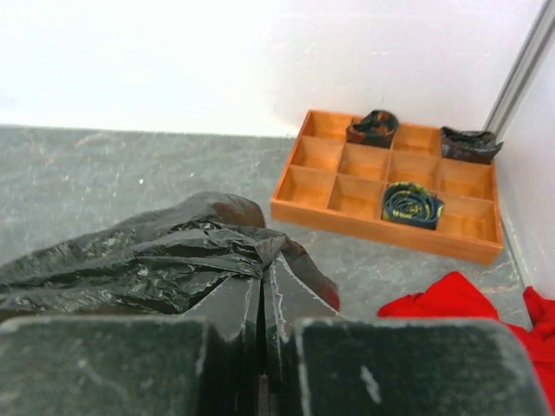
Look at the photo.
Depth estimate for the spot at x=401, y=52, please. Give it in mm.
653 mm
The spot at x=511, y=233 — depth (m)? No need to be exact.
0.65 m
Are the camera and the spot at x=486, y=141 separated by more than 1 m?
nope
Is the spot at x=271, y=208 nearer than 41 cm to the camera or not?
nope
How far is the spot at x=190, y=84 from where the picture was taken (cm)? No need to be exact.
74 cm
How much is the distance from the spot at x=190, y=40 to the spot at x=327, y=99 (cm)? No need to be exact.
28 cm
